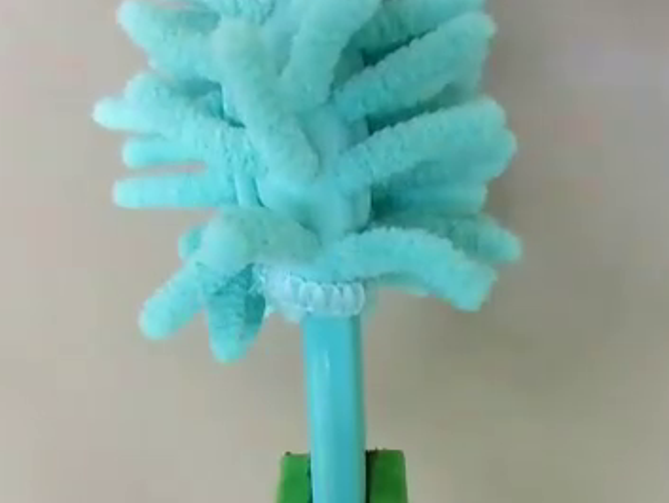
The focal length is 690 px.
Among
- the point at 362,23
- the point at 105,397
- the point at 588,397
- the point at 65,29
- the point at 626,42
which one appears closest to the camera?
the point at 362,23

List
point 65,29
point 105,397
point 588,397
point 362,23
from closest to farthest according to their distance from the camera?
point 362,23
point 588,397
point 65,29
point 105,397

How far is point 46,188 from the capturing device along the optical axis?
29.2 centimetres

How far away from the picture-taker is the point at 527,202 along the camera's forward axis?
244mm

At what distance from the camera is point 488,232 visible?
10.7cm

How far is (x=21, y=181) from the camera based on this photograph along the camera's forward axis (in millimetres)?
295

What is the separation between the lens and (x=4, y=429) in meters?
0.327

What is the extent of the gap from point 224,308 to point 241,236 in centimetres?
1.8

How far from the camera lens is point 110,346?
0.299 meters

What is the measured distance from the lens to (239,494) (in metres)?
0.297

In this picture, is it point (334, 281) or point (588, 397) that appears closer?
point (334, 281)

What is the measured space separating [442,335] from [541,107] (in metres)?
0.094

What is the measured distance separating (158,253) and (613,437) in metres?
0.203

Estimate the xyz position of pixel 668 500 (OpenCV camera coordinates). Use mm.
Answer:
(140, 101, 250)

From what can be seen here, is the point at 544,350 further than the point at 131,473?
No

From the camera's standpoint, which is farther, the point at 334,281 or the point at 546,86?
the point at 546,86

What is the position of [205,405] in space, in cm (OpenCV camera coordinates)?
(-5.7, 6.7, 29.3)

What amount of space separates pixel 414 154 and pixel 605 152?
0.536 feet

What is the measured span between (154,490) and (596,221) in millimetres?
233

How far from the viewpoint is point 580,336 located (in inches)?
9.76

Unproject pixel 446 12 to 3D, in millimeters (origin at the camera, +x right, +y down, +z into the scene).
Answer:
(16, -35, 96)

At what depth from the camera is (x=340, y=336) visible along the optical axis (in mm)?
106

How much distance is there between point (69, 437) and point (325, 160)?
276 millimetres
